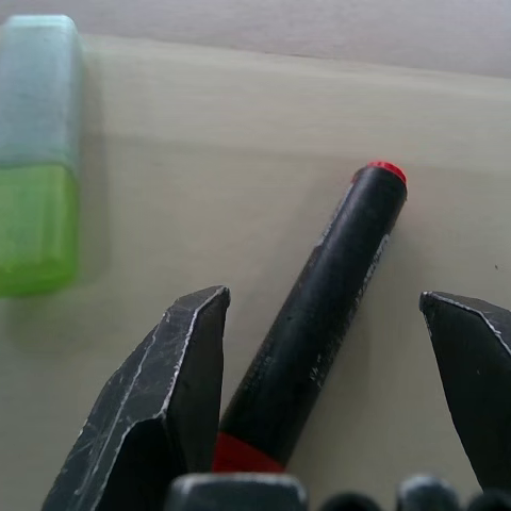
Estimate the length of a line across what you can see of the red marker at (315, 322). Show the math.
True span ≈ 1.8 cm
Edge pixels: (282, 307), (343, 336)
Span in the image = √((343 − 282)² + (336 − 307)²) = 68 px
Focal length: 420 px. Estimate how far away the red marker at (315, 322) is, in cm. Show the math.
Distance = focal length × true span ÷ span in the image = 420 × 1.8 ÷ 68 = 11.1 cm
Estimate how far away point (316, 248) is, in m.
0.127
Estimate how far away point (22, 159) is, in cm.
12.2
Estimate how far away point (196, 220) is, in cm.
12.9
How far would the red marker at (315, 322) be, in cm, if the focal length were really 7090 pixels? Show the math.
Distance = focal length × true span ÷ span in the image = 7090 × 1.8 ÷ 68 = 187.7 cm
